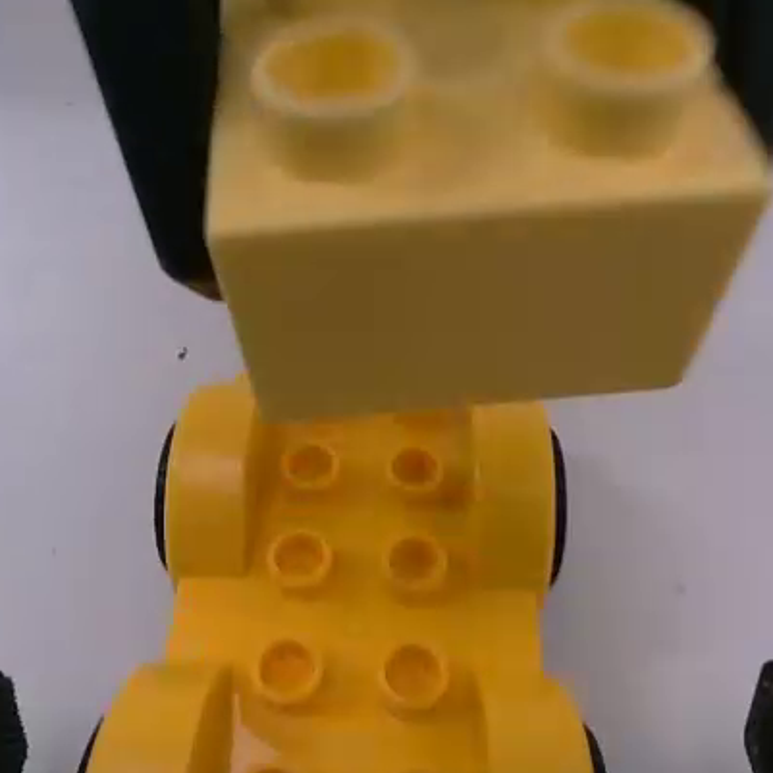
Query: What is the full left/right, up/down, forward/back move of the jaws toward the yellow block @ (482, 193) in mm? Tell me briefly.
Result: 6 millimeters right, 66 millimeters up and 24 millimeters back in the hand's frame.
